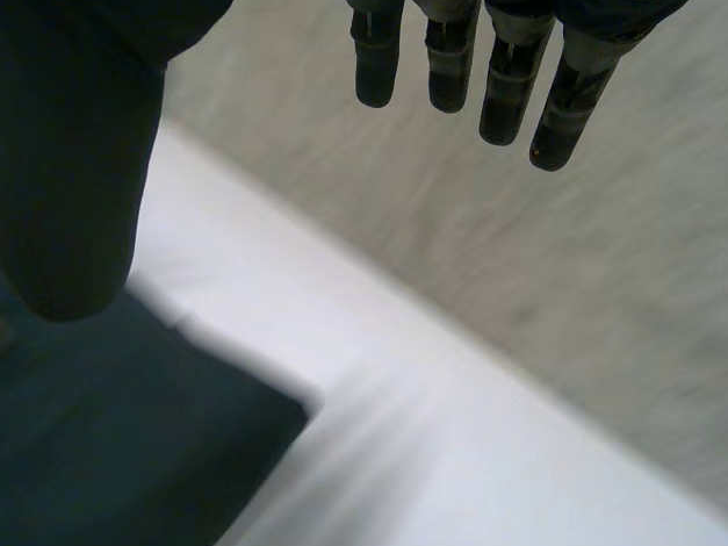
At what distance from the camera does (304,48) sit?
0.71 m

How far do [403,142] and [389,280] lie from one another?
0.668 feet

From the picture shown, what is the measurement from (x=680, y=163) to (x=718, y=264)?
120 millimetres

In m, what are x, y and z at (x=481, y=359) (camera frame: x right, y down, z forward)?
(0.157, 0.116, 0.615)

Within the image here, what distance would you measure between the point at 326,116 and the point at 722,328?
0.58 m

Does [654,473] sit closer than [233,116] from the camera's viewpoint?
Yes

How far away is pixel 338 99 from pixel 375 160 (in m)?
0.11

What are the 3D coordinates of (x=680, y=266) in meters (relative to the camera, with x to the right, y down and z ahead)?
(0.363, -0.007, 0.524)

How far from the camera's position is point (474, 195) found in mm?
621

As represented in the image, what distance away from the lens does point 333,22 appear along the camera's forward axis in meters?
0.68

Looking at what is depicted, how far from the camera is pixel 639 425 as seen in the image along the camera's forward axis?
0.57 meters

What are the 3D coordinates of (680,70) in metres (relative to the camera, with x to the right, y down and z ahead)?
(0.346, -0.221, 0.499)

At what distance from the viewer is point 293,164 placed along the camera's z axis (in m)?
0.75

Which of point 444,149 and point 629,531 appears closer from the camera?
point 629,531

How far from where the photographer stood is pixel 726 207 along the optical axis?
1.632ft

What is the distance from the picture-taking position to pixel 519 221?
598 mm

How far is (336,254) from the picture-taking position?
70.1cm

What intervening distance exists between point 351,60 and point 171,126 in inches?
15.69

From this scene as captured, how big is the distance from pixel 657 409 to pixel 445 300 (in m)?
0.29

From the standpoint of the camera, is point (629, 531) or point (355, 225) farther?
point (355, 225)

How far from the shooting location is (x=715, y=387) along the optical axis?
524 mm
